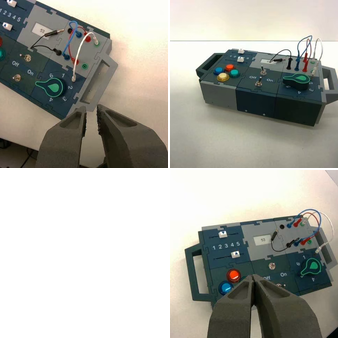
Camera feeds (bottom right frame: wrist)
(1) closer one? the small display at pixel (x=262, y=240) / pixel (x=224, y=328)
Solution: pixel (x=224, y=328)
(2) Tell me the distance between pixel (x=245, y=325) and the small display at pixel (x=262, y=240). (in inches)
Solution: 13.4 inches
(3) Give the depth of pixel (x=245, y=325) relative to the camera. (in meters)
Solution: 0.068 meters
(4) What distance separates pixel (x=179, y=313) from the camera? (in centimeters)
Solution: 36.5 centimeters
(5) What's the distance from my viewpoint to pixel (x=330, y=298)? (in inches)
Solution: 19.6 inches
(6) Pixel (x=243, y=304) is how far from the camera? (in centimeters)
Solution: 8.1 centimeters
